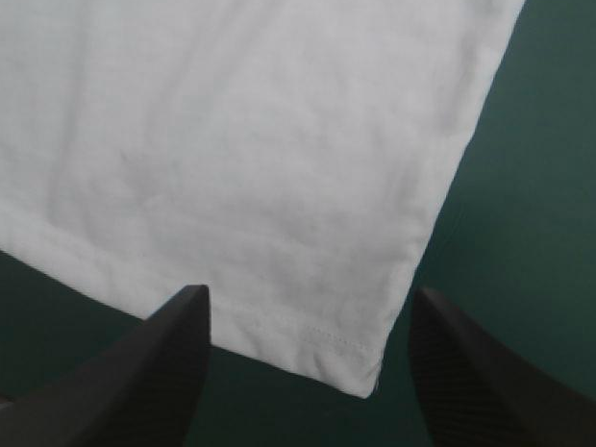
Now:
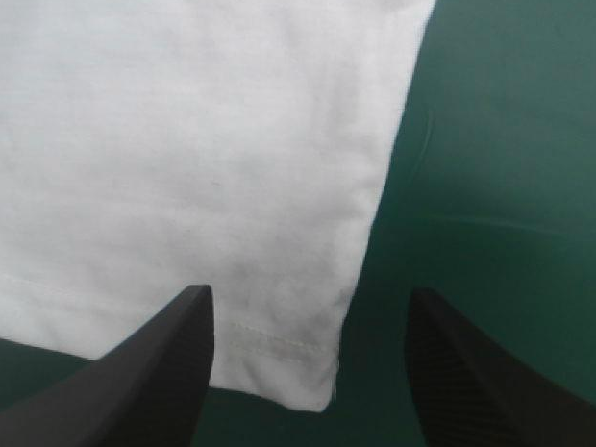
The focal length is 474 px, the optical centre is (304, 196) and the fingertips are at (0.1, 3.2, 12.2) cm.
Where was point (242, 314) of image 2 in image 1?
[316, 320]
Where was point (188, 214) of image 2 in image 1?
[290, 246]
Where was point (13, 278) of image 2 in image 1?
[155, 274]
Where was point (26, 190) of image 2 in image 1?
[180, 216]
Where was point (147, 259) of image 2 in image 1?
[255, 273]
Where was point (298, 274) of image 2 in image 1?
[361, 295]
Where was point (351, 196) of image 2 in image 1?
[405, 246]
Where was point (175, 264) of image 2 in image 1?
[274, 279]
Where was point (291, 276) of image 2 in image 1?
[355, 296]
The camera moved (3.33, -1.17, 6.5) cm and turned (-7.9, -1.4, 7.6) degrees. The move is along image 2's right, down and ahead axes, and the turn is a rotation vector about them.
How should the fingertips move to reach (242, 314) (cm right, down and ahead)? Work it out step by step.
In image 1: (316, 320)
Lens distortion: small
With the camera's turn undone = (316, 320) rotated by (7.9, 1.4, -7.6) degrees = (339, 249)
Parallax in x = 339 - 242 = 97 px
Pixels from centre = 339 - 304 = 35 px
Depth = (focal length * move right - pixels from centre * move ahead) / parallax = (474 * 3.33 - 35 * 6.5) / 97 = (1578.42 - 227.5) / 97 = 1350.92 / 97 = 13.9 cm
Right of the camera = (x - centre x) * depth / focal length = (242 - 304) * 13.9 / 474 = -1.8 cm
Down from the camera = (y - centre y) * depth / focal length = (314 - 196) * 13.9 / 474 = 3.5 cm
From the fingertips = (right, down, depth) - fingertips = (-1.8, 3.5, 13.9) - (0.1, 3.2, 12.2) = (-1.9, 0.3, 1.7) cm
Is that point where the fingertips would close? maybe
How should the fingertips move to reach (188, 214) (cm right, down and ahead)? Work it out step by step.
In image 1: (290, 246)
Lens distortion: small
With the camera's turn undone = (290, 246) rotated by (7.9, 1.4, -7.6) degrees = (304, 181)
Parallax in x = 304 - 188 = 116 px
Pixels from centre = 304 - 304 = 0 px
Depth = (focal length * move right - pixels from centre * move ahead) / parallax = (474 * 3.33 - 0 * 6.5) / 116 = (1578.42 - 0) / 116 = 1578.42 / 116 = 13.6 cm
Right of the camera = (x - centre x) * depth / focal length = (188 - 304) * 13.6 / 474 = -3.3 cm
Down from the camera = (y - centre y) * depth / focal length = (214 - 196) * 13.6 / 474 = 0.5 cm
From the fingertips = (right, down, depth) - fingertips = (-3.3, 0.5, 13.6) - (0.1, 3.2, 12.2) = (-3.4, -2.7, 1.4) cm
Is that point where the fingertips would close? no
